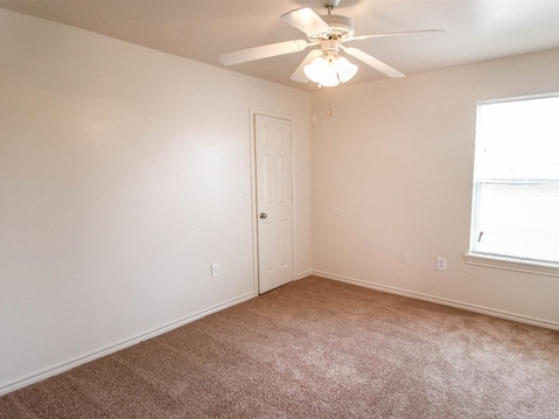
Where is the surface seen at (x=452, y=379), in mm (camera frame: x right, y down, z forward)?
(1176, 1158, 2215)

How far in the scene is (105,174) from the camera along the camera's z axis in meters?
2.75

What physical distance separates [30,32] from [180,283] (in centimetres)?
215

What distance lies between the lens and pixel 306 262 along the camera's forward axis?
15.1 ft

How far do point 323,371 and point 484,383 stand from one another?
42.5 inches

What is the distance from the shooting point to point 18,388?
2411mm

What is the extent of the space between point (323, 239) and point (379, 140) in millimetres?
1484

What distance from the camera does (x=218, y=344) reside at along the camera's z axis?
9.38 ft

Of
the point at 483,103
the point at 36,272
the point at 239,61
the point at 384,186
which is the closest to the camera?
the point at 239,61

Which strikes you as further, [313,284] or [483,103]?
[313,284]

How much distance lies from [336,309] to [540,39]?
114 inches

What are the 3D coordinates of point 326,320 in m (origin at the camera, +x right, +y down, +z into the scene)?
(0.45, 1.06, 3.23)

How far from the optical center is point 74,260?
2.63 meters

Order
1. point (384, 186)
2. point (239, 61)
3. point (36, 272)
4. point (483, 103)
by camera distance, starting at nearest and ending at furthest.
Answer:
point (239, 61) < point (36, 272) < point (483, 103) < point (384, 186)

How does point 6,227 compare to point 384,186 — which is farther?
point 384,186

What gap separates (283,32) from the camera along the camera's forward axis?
7.96 ft

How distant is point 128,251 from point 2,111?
1.23 metres

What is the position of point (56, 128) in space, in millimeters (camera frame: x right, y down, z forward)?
(-1510, -552, 2504)

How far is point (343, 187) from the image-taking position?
4205mm

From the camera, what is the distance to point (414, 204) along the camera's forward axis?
3577 mm

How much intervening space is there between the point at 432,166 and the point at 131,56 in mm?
2912

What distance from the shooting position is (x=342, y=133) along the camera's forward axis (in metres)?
4.14

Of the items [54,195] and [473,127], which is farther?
[473,127]
